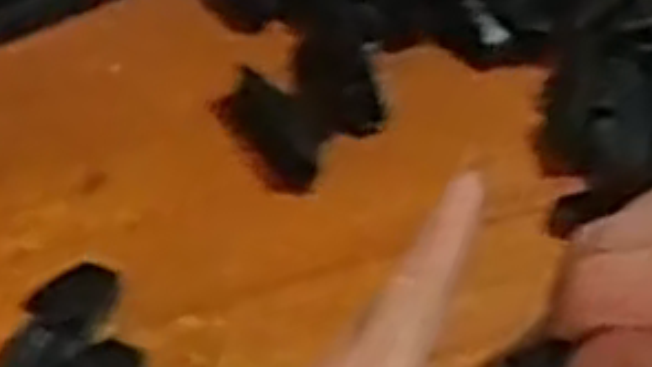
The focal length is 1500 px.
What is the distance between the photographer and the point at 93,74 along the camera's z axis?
69.8 centimetres

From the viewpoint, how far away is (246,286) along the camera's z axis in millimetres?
588

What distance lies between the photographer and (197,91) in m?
0.67

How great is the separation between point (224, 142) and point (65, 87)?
93mm

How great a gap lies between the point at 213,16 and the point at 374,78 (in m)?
0.09

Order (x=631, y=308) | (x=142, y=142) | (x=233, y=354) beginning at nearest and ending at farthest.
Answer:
(x=631, y=308) → (x=233, y=354) → (x=142, y=142)

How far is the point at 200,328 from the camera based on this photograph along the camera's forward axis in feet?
1.87

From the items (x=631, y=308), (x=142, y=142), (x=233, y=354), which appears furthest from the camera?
(x=142, y=142)

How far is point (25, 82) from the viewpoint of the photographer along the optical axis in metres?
0.69

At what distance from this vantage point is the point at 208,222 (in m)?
0.61

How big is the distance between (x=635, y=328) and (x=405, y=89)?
20.9 cm

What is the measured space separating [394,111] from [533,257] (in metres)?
0.10

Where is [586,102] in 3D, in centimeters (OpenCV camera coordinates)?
(11.4, -3.5, 65.6)

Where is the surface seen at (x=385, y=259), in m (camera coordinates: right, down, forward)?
(0.023, 0.030, 0.586)

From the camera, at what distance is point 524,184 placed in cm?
63.8

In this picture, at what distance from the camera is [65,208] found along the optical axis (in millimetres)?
616

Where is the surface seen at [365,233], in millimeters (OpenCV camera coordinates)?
(16, 20, 602)

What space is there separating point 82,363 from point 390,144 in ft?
0.60

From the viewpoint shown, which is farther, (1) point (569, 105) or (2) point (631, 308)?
(1) point (569, 105)

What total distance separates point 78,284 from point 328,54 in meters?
0.18

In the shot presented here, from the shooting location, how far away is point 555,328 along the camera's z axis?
526 millimetres

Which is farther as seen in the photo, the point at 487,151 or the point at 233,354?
the point at 487,151
